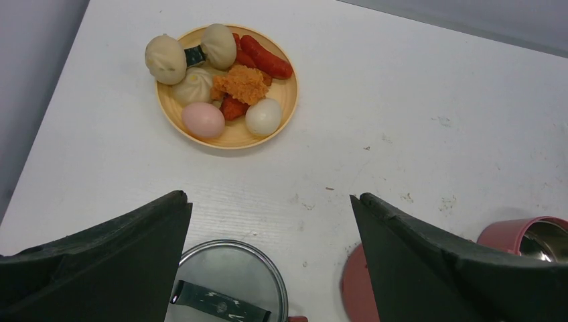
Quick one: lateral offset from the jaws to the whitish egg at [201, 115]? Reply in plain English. Around 10cm to the left.
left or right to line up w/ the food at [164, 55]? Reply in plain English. Left for the food at [164, 55].
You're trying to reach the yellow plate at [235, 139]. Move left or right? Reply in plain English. I'm going with left.
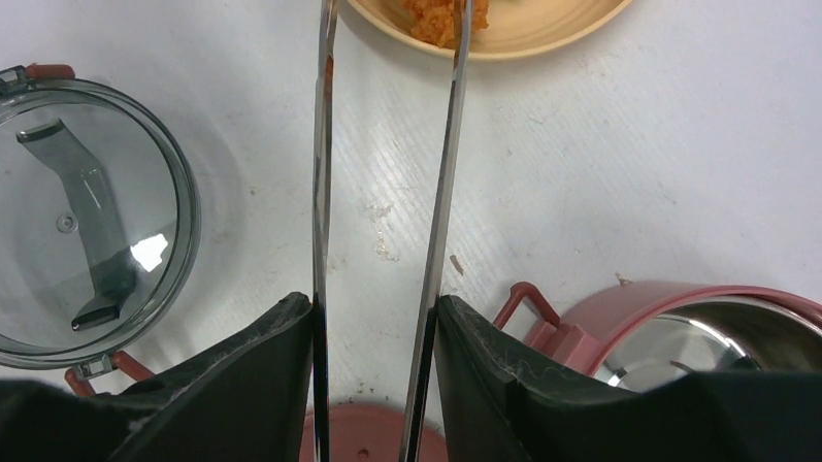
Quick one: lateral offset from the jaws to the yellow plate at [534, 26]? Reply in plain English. Around 9cm to the right.
